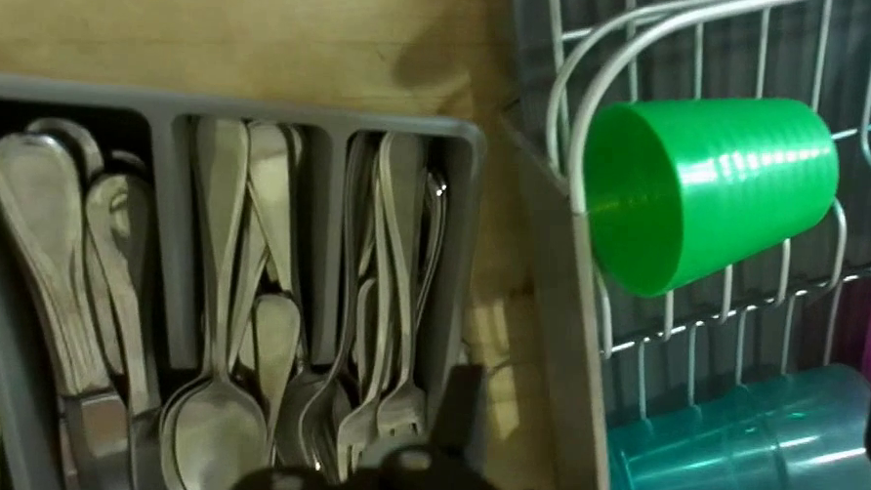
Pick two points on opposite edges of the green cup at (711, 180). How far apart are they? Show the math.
Real span ≈ 6.5 cm
Opposite edges: (704, 100), (719, 271)
Span in pixels = √((719 - 704)² + (271 - 100)²) = 172 px
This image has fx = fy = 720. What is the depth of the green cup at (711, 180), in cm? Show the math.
Distance from the camera = focal length × real span / span in pixels = 720 × 6.5 / 172 = 27.2 cm
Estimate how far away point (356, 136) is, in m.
0.296
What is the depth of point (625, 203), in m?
0.268
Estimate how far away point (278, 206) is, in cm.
31.3
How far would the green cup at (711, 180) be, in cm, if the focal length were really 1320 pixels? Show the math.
Distance from the camera = focal length × real span / span in pixels = 1320 × 6.5 / 172 = 49.9 cm
